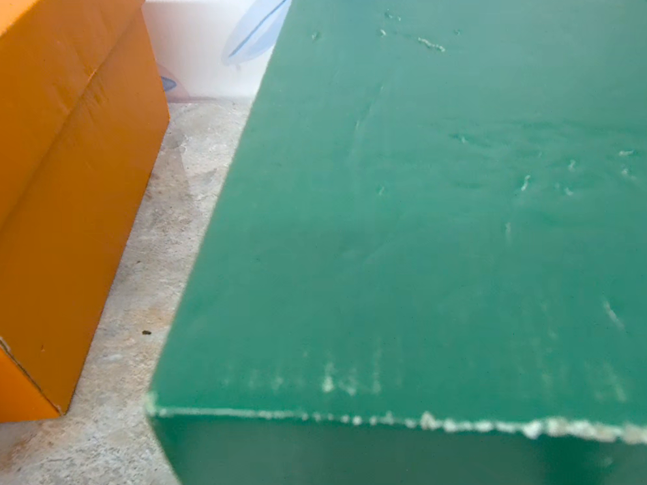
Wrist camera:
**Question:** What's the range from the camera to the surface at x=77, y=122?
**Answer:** ~22.5 cm

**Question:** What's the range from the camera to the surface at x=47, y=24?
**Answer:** ~20.5 cm

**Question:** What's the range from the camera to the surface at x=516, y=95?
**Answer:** ~14.5 cm

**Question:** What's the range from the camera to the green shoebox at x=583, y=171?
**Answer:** ~11.4 cm

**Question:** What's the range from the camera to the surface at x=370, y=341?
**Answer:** ~7.6 cm

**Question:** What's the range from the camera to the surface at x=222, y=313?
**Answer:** ~8.1 cm

